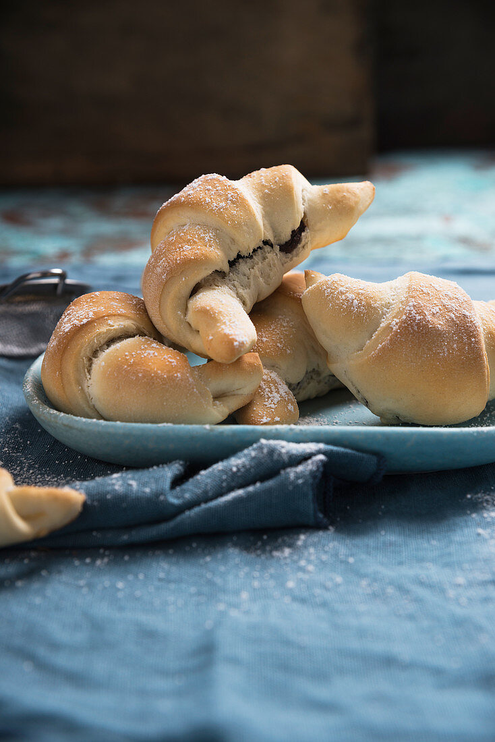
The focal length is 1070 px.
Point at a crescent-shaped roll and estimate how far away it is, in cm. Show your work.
Position in the image: (238, 251)
Endpoints: (152, 318), (369, 183)
Apparent size = √((369 - 152)² + (318 - 183)²) = 256 px
True size ≈ 11.0 cm
Distance from the camera = focal length × true size / apparent size = 1070 × 11.0 / 256 = 46.0 cm
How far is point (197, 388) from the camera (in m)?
0.42
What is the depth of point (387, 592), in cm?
36.8
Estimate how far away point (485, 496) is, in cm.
41.4
